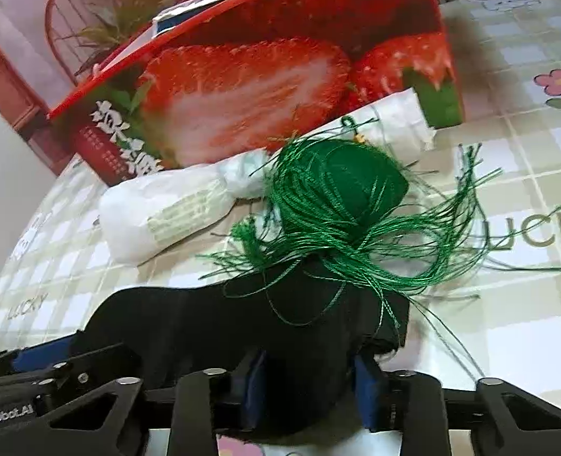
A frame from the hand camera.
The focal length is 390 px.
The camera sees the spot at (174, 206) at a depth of 10.6 in.
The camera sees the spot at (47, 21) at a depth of 25.7 in.
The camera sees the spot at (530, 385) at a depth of 4.9 in.
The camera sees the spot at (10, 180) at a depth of 40.6 in.
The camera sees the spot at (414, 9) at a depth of 7.5 in.
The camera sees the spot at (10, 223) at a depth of 41.2 in.
